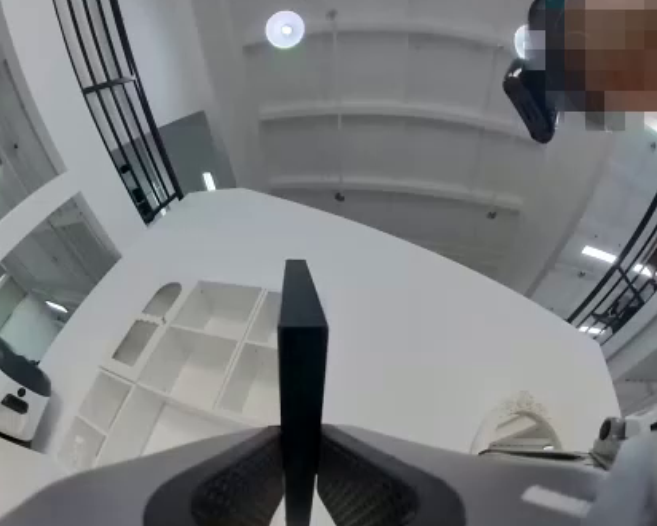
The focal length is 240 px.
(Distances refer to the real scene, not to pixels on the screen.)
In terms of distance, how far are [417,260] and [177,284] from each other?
5.024 feet

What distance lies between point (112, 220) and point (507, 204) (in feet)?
19.419

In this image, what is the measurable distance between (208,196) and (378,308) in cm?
249.5

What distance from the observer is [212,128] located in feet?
11.513

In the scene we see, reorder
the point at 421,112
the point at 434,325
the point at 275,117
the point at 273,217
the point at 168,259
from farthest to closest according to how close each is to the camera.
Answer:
the point at 275,117 → the point at 421,112 → the point at 273,217 → the point at 168,259 → the point at 434,325

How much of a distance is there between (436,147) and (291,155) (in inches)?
101.20

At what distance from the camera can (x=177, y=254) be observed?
186.9 cm

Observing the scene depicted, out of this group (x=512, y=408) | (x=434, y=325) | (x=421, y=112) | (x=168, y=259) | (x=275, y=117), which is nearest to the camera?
(x=512, y=408)

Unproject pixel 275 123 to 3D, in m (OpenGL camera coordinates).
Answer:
(-0.912, 2.577, -4.171)

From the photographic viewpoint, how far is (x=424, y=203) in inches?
178.59

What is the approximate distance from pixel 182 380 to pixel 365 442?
1.320 meters

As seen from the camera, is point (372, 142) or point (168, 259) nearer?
point (168, 259)

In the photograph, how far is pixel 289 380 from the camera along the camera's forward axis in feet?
0.264

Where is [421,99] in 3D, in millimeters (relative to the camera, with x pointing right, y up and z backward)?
(1485, 2617, -3509)

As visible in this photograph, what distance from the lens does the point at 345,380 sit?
1.015 m

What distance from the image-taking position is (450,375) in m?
1.011

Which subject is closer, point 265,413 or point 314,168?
point 265,413

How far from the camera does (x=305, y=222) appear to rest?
2.082 meters

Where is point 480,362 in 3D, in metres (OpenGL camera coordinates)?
(0.782, -0.469, -1.054)

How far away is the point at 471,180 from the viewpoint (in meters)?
4.098

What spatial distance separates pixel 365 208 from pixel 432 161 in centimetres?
150.5

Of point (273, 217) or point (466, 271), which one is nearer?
point (466, 271)

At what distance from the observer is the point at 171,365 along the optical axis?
95.7 cm
